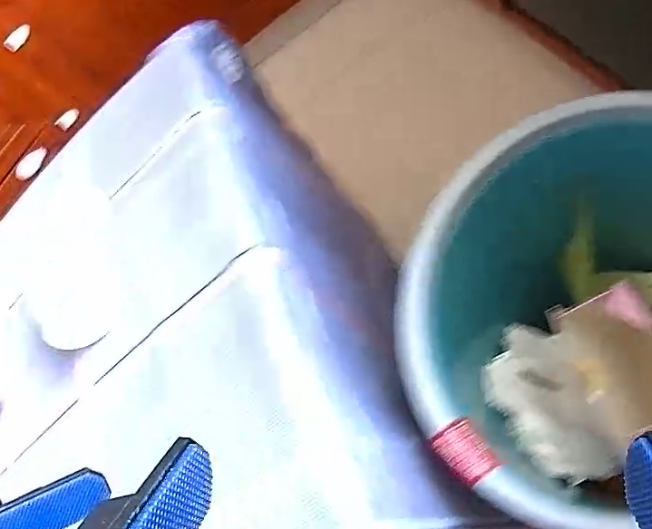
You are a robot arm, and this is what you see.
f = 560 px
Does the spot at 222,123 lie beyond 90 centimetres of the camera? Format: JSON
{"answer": false}
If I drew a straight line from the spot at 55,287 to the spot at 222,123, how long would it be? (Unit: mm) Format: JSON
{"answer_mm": 159}
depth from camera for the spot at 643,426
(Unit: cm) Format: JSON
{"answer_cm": 24.6}
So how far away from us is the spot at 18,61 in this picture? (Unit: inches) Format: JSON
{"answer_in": 40.1}
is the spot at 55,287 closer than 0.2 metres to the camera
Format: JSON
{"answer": false}
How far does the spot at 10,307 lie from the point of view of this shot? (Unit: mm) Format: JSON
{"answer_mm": 442}
